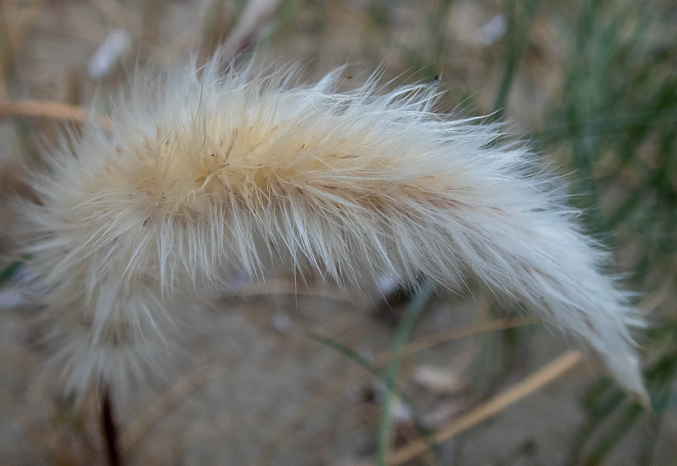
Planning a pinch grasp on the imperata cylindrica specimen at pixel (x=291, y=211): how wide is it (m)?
Around 0.031 meters

